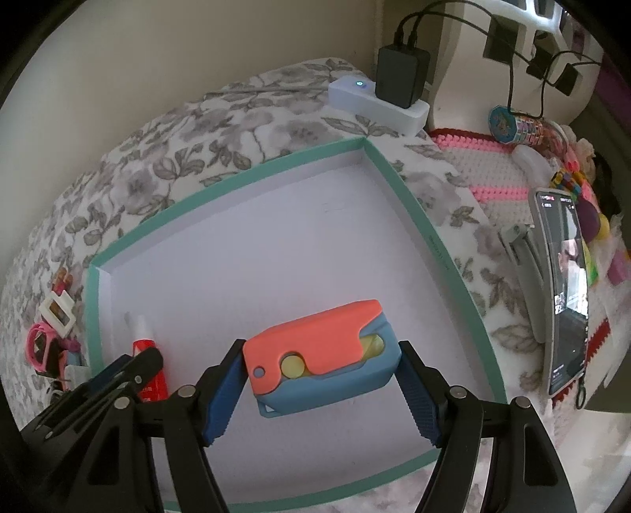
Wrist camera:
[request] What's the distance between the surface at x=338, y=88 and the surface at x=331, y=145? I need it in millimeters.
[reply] It comes to 116 millimeters.
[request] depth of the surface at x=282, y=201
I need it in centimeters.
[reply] Its depth is about 19 centimeters.
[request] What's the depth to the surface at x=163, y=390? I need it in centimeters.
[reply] The surface at x=163, y=390 sits about 14 centimeters away.
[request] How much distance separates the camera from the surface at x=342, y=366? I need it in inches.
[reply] 4 inches from the camera.
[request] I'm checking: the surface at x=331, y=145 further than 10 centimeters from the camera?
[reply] Yes
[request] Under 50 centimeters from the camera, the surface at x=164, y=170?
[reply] Yes
